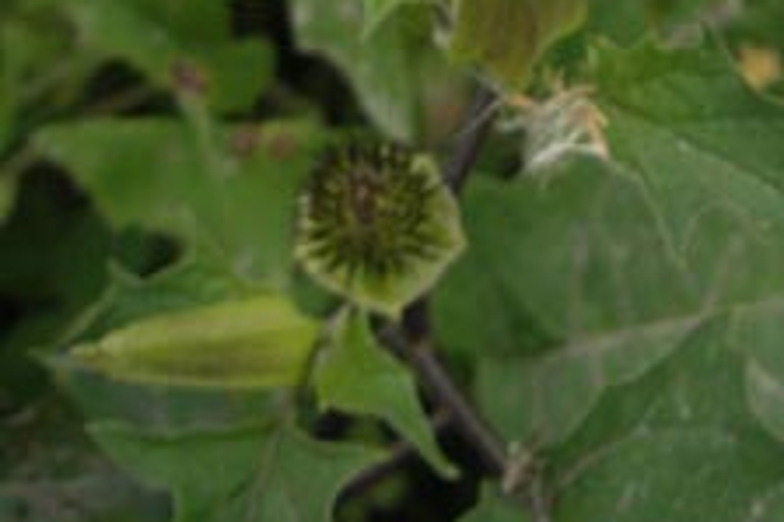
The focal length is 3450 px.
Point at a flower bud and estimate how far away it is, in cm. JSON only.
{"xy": [208, 345], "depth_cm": 33.7}
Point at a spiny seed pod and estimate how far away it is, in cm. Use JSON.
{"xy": [376, 225], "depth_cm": 33.7}
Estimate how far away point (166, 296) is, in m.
0.342
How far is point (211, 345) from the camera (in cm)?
33.7
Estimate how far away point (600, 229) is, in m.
0.401
